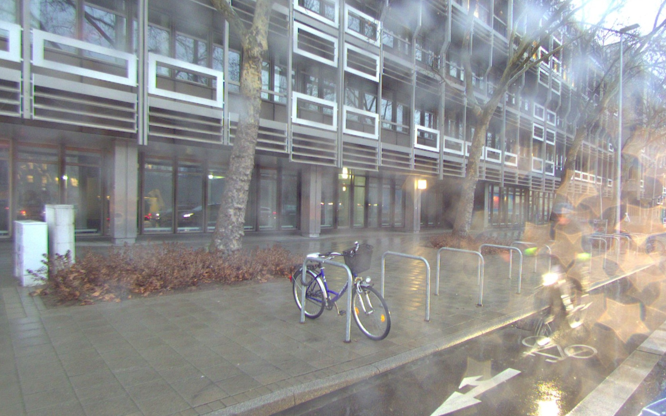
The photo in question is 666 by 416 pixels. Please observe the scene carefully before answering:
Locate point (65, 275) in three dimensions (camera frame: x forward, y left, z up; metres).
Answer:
(6.16, 4.14, -1.02)

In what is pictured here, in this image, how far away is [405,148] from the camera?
62.1ft

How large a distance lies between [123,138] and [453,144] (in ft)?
59.0

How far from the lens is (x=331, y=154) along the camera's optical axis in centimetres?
1710

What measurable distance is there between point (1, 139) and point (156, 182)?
2004 cm

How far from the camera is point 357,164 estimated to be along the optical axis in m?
16.9

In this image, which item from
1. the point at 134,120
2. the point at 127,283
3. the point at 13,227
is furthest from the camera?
the point at 13,227

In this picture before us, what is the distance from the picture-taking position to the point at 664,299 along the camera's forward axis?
7048mm

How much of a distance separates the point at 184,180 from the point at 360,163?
14674 mm

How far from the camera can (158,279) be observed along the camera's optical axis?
261 inches

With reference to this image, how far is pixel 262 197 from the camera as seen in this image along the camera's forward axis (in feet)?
65.3

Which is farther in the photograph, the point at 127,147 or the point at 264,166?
the point at 264,166

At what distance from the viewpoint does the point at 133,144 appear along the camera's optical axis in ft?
40.1

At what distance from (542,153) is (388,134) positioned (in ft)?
68.1

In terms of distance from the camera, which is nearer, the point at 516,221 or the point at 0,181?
the point at 0,181

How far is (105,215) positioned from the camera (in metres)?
14.1

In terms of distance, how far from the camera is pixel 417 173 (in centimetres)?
2204

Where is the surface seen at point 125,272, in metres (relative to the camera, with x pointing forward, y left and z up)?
(6.12, 3.21, -0.95)

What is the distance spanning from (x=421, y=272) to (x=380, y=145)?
9588mm

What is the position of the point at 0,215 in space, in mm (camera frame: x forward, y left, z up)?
(12373, 10286, -237)

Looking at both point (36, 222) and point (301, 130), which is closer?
point (36, 222)

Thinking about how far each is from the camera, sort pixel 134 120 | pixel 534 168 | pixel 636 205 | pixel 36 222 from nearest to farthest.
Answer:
pixel 36 222, pixel 134 120, pixel 534 168, pixel 636 205

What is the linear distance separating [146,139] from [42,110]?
2530 millimetres
